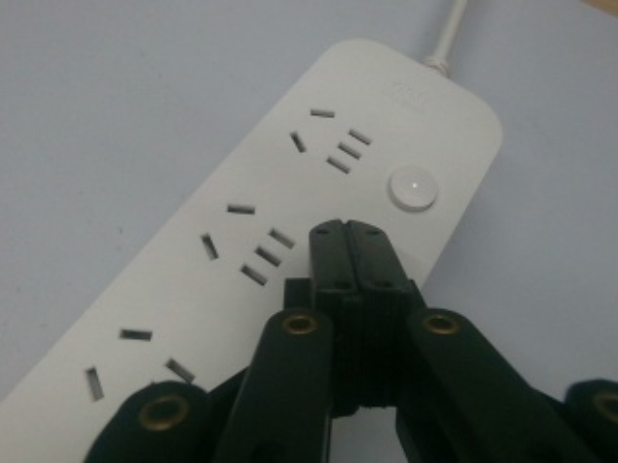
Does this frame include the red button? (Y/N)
N

Find the round white button and give the pixel.
(414, 190)

How far does point (284, 78) lie from the point of view of this shot in mm?
176mm

Point to the strip, then give the depth in mm.
(275, 193), 119mm

